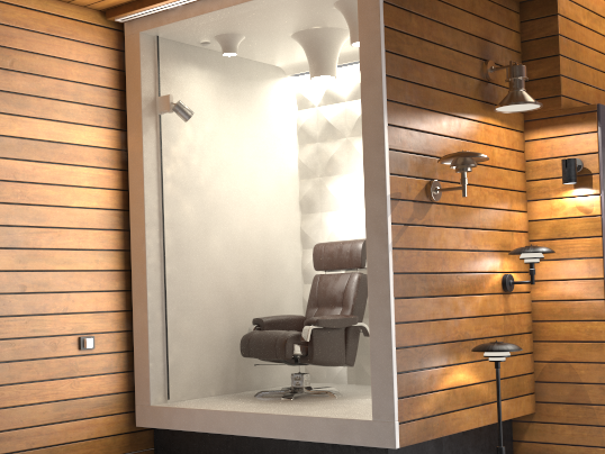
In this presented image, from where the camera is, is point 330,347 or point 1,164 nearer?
point 1,164

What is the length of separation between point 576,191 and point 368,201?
1792 mm

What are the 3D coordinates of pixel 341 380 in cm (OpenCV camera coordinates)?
(29, 116, 753)

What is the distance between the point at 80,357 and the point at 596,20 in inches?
168

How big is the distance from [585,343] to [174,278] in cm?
271

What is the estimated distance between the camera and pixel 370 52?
17.9 ft

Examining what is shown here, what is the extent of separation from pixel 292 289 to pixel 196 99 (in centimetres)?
169

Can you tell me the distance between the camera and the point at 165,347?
6.53 m

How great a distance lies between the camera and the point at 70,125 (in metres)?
6.28

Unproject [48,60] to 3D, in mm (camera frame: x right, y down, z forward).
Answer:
(-1578, -1038, 6183)

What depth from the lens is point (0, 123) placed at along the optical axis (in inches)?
231

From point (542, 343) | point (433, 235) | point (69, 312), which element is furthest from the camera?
point (542, 343)

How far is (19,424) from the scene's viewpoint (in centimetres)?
581

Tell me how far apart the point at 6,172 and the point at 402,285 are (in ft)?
7.97

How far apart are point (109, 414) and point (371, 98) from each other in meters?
2.67

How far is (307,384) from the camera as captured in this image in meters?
6.79

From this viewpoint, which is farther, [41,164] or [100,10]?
[100,10]

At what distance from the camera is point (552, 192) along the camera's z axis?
662 cm

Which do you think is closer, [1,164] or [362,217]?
[1,164]

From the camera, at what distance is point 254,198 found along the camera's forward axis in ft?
24.2

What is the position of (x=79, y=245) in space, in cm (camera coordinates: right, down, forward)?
(-142, 12, 627)

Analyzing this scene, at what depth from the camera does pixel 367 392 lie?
22.4 feet

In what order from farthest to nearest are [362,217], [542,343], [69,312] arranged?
[362,217] > [542,343] > [69,312]
